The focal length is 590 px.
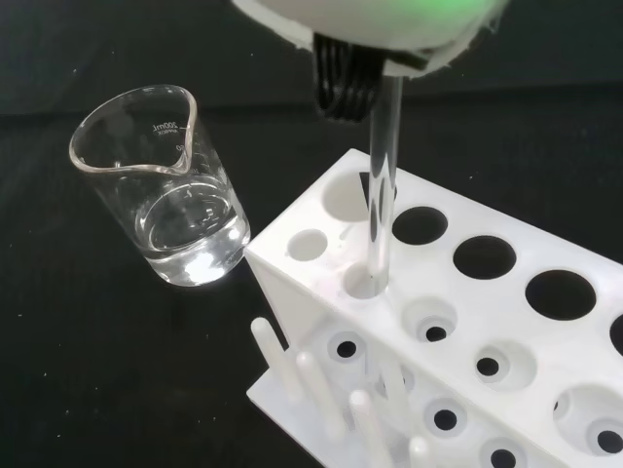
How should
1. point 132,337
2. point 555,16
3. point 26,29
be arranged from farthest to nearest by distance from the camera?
1. point 26,29
2. point 555,16
3. point 132,337

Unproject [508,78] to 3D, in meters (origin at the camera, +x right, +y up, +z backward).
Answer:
(0.134, 0.108, -0.413)

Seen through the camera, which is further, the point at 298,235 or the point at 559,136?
the point at 559,136

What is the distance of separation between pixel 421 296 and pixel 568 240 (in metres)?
0.147

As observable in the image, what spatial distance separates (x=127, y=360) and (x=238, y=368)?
2.64 inches

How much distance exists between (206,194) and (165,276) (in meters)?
0.066

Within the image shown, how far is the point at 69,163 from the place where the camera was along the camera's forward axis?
46.7 cm

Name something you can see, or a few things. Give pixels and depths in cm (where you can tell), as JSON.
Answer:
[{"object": "white test tube rack", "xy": [584, 341], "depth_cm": 18.3}, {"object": "thin glass rod", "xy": [383, 185]}, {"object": "small glass beaker", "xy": [164, 195]}]

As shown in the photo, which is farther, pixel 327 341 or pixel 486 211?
pixel 327 341

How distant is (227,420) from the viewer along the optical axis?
293 mm

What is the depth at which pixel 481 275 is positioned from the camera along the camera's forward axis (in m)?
0.211

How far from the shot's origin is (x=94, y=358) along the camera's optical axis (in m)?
0.337

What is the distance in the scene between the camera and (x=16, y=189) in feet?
1.510

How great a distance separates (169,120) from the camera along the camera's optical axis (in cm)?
33.6

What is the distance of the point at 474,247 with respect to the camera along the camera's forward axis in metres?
0.219

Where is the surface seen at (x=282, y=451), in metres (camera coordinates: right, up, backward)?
(-0.015, -0.100, -0.276)

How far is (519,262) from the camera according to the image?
0.682ft

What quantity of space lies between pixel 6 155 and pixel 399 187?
384 mm
